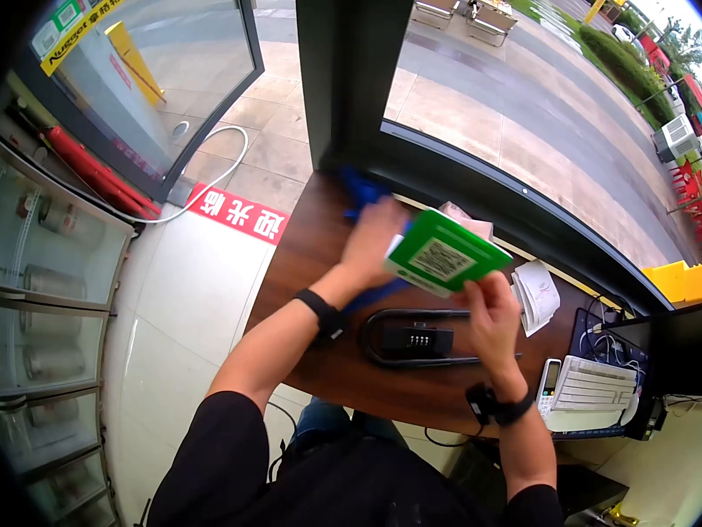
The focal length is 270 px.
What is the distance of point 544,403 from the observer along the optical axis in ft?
1.367

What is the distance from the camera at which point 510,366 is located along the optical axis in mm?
286

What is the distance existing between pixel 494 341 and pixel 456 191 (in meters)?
0.297

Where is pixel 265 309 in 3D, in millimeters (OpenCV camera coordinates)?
(-150, 79, 448)

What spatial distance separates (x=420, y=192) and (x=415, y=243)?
0.679 feet

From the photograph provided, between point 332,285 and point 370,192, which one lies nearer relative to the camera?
point 332,285

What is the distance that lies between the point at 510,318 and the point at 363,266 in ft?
0.740

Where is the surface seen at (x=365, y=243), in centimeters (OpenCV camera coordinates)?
(2.3, -3.3, 43.8)

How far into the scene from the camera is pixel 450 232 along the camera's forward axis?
0.872ft

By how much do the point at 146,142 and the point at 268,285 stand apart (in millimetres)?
1745

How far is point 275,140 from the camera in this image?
1.664 meters

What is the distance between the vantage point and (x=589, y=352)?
0.452 m

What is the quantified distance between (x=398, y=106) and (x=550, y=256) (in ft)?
5.471

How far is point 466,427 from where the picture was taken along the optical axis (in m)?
0.400

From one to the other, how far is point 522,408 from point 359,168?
474 millimetres

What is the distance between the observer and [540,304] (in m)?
0.460

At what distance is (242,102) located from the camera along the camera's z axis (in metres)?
1.624

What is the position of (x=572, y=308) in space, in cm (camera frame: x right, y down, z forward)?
(53.0, 10.9, 48.1)

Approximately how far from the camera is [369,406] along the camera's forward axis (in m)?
0.415
